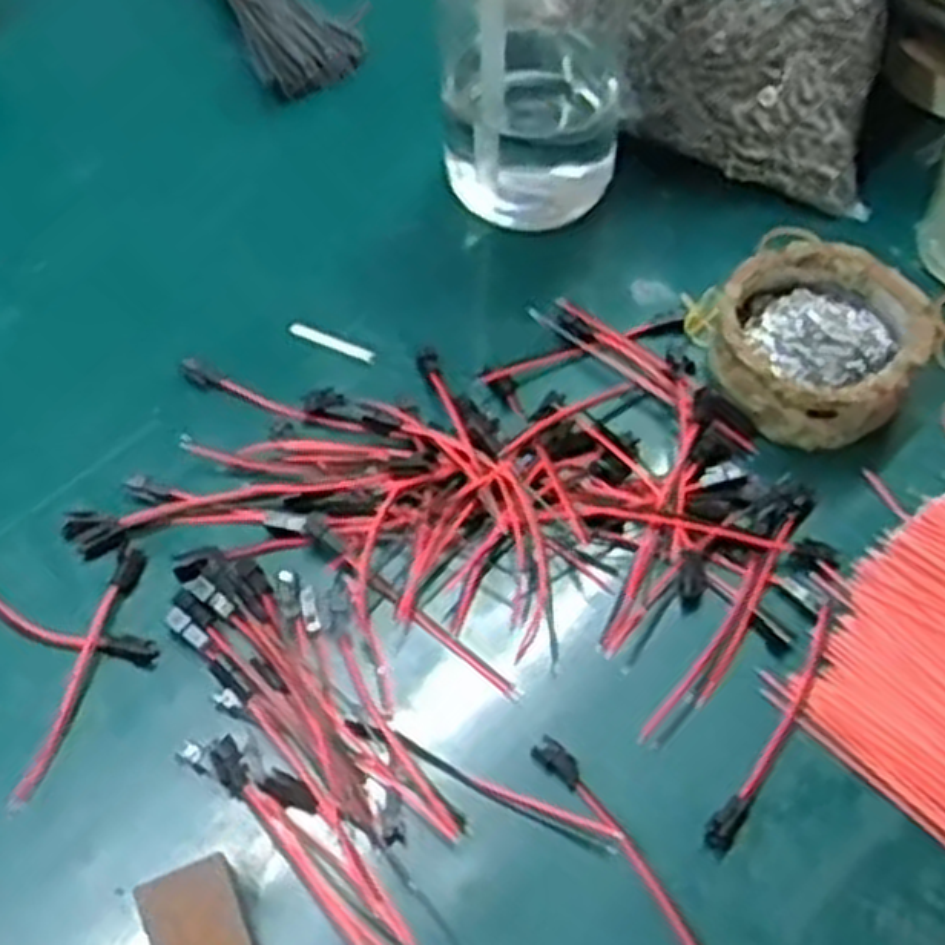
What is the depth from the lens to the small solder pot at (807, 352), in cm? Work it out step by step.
Opposite edges: (719, 289), (901, 404)
True size across the view ≈ 8.9 cm
Size in the image = √((901 − 719)² + (404 − 289)²) = 215 px
Focal length ≈ 1220 px
Depth = focal length × true size / size in the image = 1220 × 8.9 / 215 = 50.5 cm
